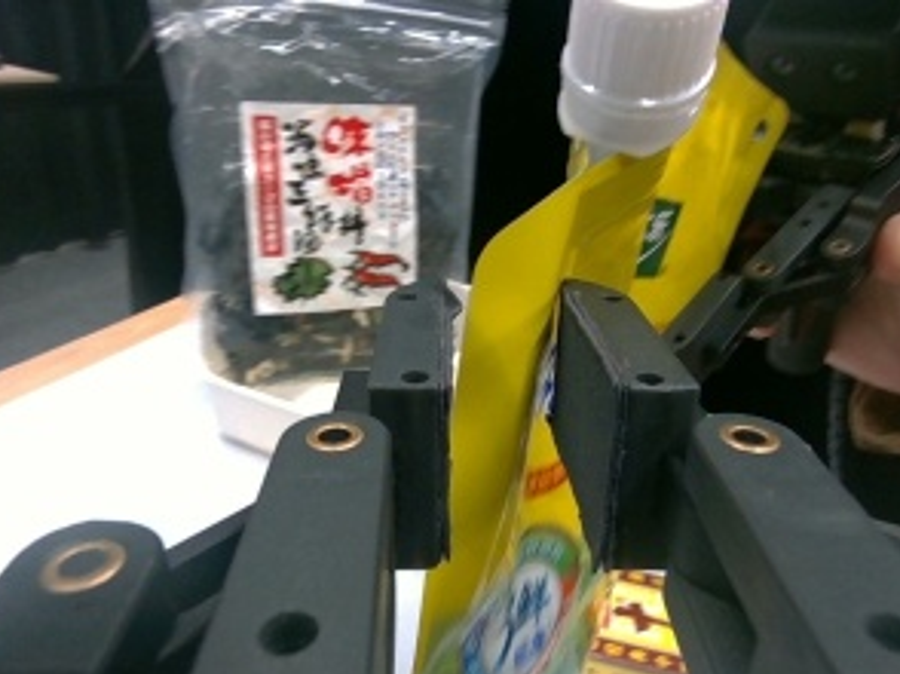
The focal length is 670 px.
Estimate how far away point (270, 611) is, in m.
0.054
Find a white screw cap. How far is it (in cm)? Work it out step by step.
Pixel: (638, 68)
Edges: (561, 82), (708, 82)
Apparent size = 708 - 561 = 147 px
Actual size ≈ 2.3 cm
Depth = focal length * actual size / apparent size = 670 * 2.3 / 147 = 10.5 cm
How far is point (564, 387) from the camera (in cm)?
10.5
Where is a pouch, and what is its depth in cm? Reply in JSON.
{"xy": [531, 507], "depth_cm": 13.7}
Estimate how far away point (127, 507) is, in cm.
36.9
